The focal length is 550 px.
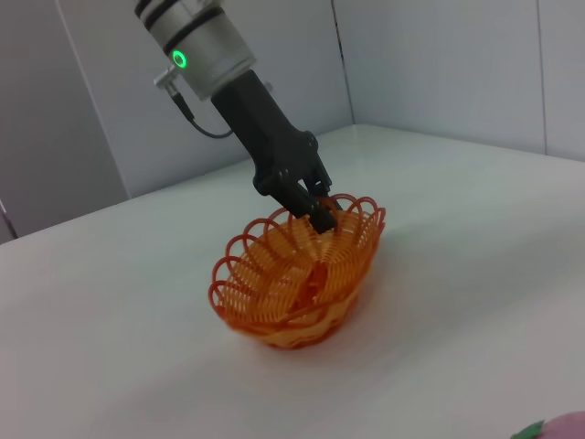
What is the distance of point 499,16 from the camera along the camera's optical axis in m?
0.594

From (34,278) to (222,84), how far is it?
1.143 ft

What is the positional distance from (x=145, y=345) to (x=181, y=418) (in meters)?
0.099

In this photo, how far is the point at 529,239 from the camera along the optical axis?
426mm

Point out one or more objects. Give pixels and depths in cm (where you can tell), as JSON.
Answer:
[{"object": "basket", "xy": [297, 274], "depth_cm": 40.5}, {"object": "peach", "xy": [561, 428]}]

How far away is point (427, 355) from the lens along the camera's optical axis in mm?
326

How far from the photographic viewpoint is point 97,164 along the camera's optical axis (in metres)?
0.847

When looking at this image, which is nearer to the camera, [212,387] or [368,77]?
[212,387]

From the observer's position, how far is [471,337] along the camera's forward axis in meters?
0.332

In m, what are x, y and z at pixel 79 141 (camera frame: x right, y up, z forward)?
(-0.335, 0.121, 0.851)

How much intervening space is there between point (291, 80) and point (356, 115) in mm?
126

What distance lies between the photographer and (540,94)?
0.581 metres

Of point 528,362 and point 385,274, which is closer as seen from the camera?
point 528,362

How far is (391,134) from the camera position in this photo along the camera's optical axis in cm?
80.6

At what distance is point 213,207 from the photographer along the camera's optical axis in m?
0.683

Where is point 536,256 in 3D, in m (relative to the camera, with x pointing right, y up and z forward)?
(0.171, -0.026, 0.401)

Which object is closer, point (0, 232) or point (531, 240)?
point (531, 240)

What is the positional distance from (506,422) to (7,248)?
653 mm
